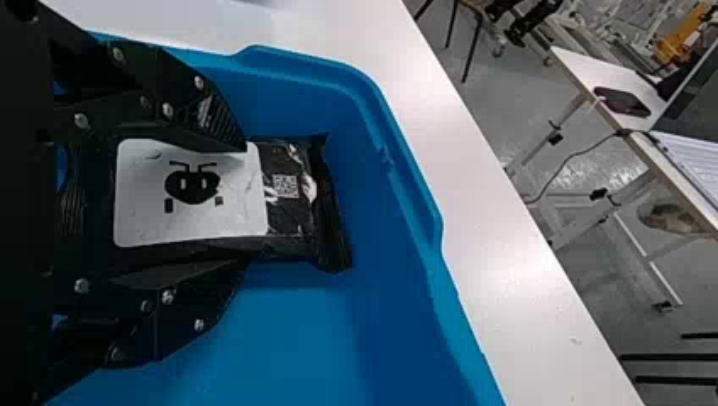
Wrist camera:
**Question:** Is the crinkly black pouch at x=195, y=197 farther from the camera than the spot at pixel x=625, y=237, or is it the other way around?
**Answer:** The spot at pixel x=625, y=237 is deeper.

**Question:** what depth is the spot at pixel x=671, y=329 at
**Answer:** It's 1.58 metres away.

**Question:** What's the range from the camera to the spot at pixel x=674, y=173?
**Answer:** 0.71 metres, roughly.

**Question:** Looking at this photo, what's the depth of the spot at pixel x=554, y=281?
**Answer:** Close to 0.30 metres.

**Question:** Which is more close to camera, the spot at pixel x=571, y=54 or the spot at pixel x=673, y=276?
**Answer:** The spot at pixel x=571, y=54 is closer to the camera.

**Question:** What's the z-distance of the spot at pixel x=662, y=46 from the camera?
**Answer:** 4.83 metres or so.

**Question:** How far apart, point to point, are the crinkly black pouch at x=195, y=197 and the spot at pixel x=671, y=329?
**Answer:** My estimate is 2.07 metres.

